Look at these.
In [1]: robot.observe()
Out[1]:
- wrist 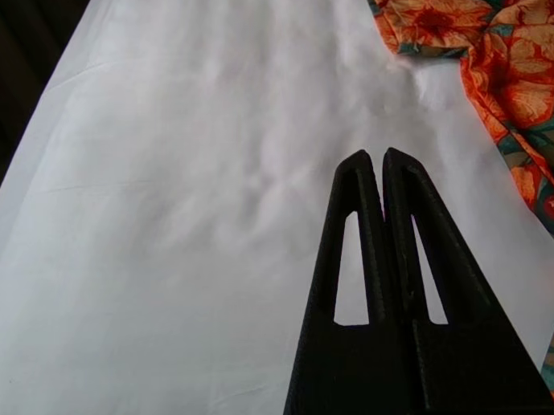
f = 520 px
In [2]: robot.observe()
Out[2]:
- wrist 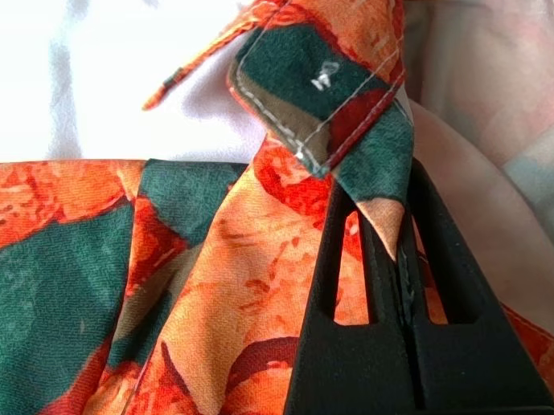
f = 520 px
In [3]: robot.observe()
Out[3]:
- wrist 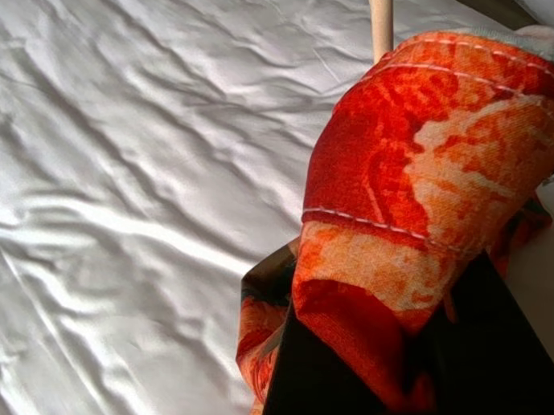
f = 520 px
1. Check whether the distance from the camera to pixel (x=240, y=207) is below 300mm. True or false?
false
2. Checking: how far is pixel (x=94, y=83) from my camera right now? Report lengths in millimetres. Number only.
593
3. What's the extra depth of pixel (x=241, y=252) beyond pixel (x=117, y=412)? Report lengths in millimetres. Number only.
65
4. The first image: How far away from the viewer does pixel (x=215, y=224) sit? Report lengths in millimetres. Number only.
336
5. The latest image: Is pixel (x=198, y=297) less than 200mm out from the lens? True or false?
false
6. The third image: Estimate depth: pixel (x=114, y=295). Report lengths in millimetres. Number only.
432
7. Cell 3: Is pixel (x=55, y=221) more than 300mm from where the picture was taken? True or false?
true
